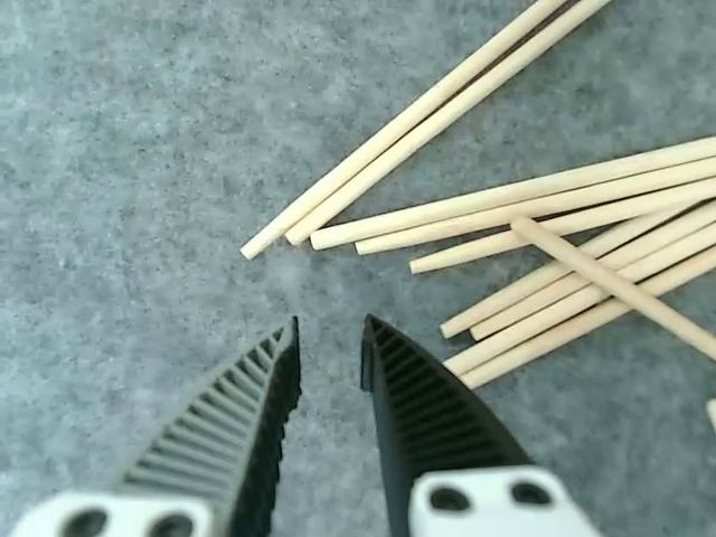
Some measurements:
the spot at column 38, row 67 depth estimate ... 0.155 m
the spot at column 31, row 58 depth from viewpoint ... 0.155 m
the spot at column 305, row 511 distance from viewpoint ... 0.154 m
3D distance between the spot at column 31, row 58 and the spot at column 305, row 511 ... 0.162 m
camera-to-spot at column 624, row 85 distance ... 0.149 m
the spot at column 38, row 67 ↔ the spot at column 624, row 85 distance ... 0.177 m
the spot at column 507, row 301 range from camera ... 0.146 m
